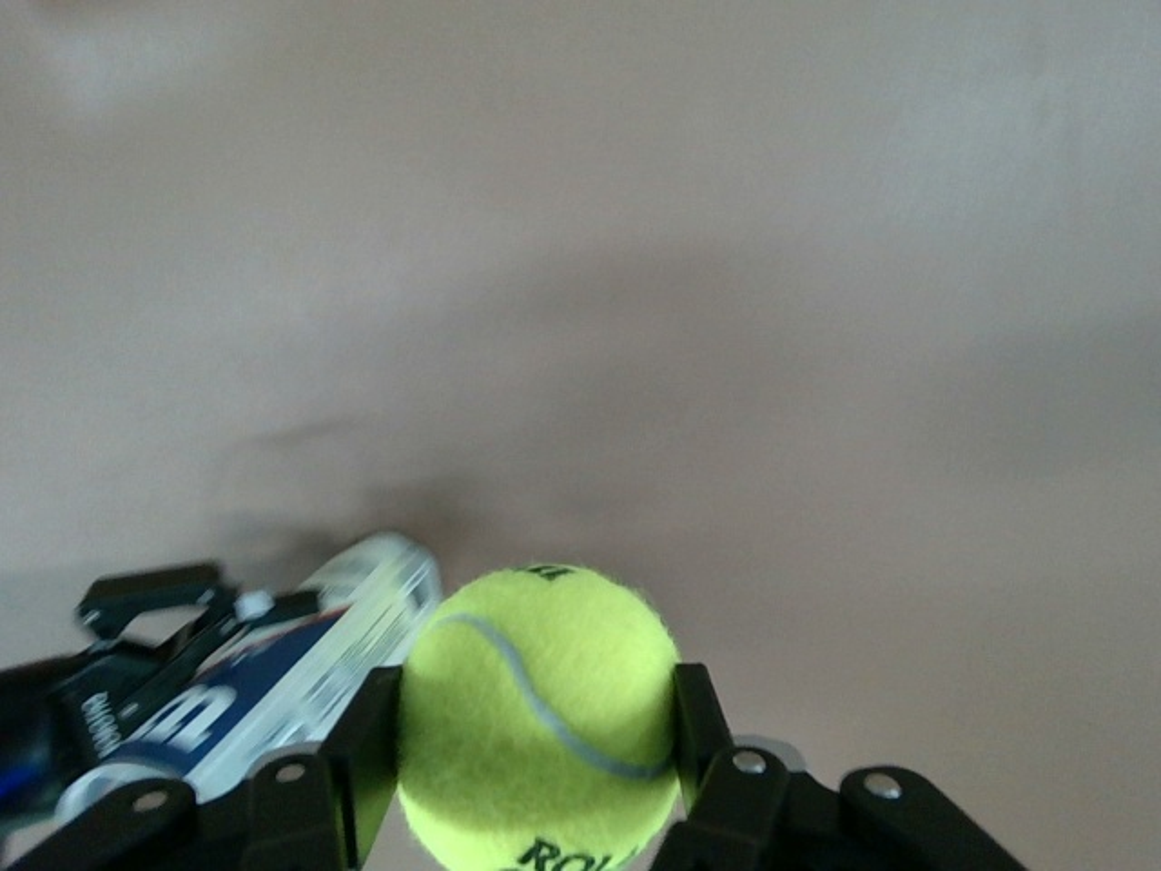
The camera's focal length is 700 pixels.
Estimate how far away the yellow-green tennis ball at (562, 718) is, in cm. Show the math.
Real size ≈ 5.4 cm
Edge pixels: (401, 718), (672, 718)
Size in pixels = 672 - 401 = 271 px
Distance from the camera = focal length × real size / size in pixels = 700 × 5.4 / 271 = 13.9 cm
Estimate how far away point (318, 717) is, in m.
0.307
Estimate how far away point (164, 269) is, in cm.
43.0
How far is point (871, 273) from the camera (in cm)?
33.7
